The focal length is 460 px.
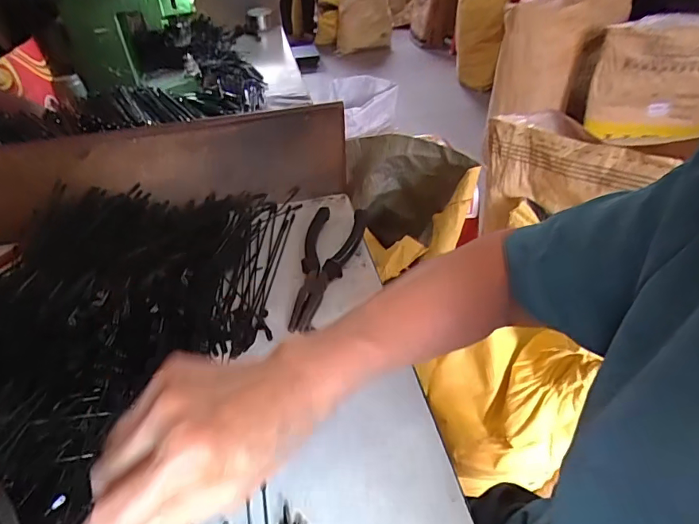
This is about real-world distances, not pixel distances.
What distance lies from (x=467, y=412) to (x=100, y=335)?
2.315 ft

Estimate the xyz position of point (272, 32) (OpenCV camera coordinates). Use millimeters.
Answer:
(-226, -671, 1323)

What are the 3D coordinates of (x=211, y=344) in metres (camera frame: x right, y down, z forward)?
(-0.124, 0.074, 0.402)

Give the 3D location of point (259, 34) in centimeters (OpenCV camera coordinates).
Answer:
(-27.1, -67.9, 135.1)

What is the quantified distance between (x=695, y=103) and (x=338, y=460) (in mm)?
1817

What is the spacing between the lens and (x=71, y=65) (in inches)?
33.78

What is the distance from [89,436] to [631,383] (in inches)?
13.56

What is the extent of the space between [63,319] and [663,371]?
390 mm

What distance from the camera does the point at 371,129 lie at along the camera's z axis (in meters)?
1.618

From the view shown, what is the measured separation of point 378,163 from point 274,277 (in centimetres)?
40.8

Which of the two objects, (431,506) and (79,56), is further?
(79,56)

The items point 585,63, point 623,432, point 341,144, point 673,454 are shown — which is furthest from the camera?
point 585,63

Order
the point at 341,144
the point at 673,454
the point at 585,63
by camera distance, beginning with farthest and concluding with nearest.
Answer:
the point at 585,63, the point at 341,144, the point at 673,454

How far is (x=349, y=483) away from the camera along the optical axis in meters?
0.310

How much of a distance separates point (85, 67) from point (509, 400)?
1030 millimetres

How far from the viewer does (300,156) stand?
552mm

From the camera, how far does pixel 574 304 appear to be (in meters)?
0.294

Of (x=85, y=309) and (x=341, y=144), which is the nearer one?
(x=85, y=309)

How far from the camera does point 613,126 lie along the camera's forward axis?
1672 millimetres

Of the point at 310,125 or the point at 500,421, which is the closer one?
the point at 310,125

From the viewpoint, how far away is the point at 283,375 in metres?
0.230

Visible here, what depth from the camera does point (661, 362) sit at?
0.220 m

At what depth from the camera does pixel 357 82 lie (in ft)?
5.720
